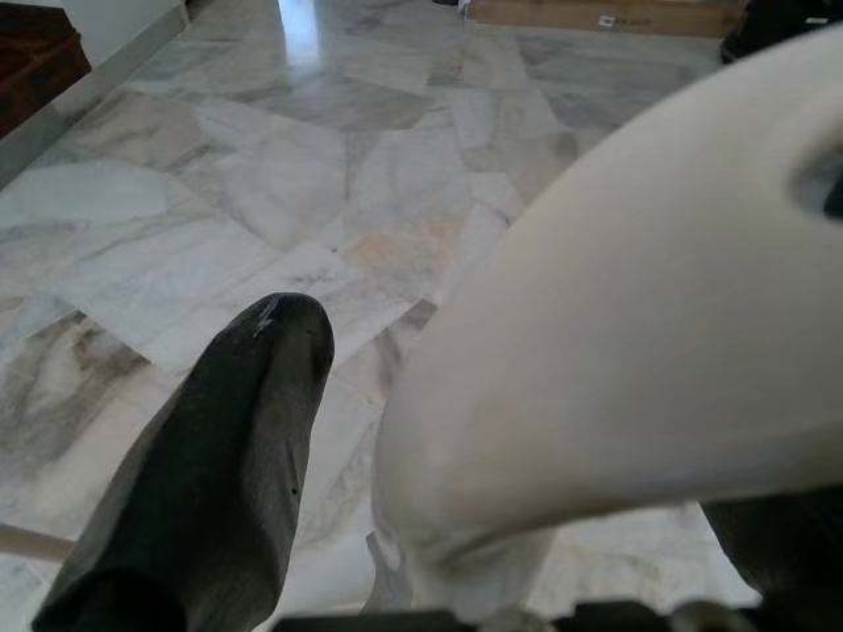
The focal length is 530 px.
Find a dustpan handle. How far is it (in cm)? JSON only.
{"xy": [632, 342], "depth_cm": 5.1}
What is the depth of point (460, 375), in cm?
6.5
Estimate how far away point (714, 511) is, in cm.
7.6
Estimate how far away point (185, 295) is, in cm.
102.7
